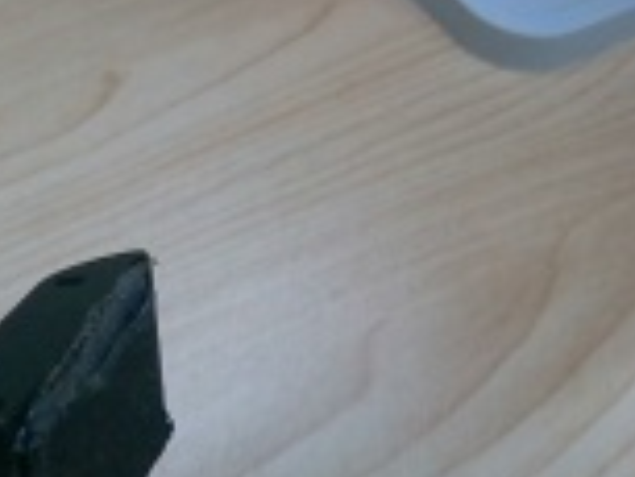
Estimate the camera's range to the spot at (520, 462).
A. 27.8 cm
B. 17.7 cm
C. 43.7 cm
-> B
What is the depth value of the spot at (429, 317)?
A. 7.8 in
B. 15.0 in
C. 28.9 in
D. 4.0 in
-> A
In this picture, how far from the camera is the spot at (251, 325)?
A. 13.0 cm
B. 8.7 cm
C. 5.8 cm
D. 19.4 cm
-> D
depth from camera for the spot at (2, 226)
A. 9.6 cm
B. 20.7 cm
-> B
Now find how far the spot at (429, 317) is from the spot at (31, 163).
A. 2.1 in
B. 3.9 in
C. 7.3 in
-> B
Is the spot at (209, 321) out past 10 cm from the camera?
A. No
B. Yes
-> B
